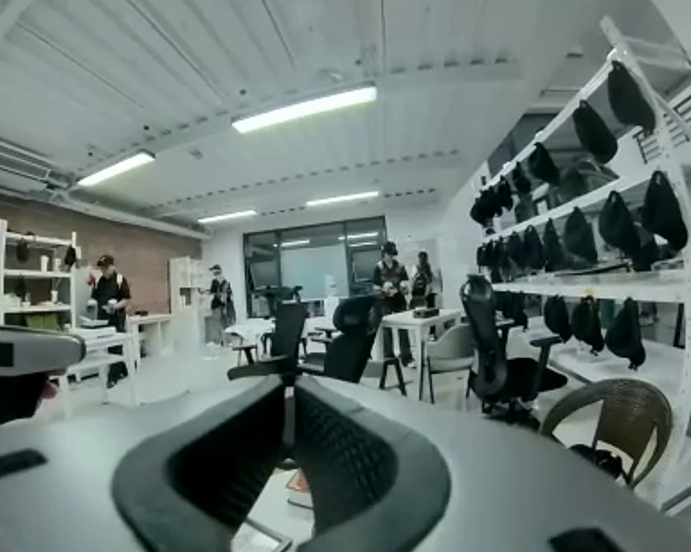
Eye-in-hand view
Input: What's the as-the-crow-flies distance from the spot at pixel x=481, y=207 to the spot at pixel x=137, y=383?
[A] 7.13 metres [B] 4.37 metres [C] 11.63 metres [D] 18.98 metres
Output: B
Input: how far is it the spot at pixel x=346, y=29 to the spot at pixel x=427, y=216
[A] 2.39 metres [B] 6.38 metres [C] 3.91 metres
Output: C
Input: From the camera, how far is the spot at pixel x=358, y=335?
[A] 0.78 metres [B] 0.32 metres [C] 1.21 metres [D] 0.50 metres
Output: C
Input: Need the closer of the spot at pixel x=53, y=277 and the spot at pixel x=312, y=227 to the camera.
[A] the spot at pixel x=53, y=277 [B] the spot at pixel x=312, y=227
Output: A
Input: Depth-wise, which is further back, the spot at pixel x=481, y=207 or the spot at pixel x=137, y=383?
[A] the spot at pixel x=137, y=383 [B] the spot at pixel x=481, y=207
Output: A
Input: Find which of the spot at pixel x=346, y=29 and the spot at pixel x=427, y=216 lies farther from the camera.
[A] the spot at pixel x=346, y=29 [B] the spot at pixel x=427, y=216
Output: B
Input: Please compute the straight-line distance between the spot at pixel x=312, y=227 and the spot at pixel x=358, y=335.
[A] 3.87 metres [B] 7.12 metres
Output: A
